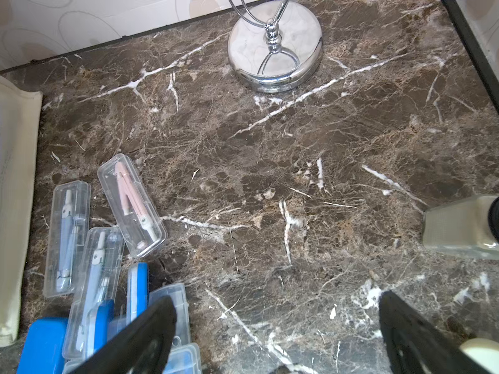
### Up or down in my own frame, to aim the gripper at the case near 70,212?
down

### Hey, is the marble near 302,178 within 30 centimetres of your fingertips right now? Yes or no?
yes

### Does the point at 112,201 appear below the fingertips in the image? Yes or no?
no

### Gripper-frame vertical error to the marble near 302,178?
down 2.5 centimetres

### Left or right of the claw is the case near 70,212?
left

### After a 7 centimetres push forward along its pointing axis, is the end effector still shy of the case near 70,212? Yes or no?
yes

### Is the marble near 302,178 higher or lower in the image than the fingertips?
higher

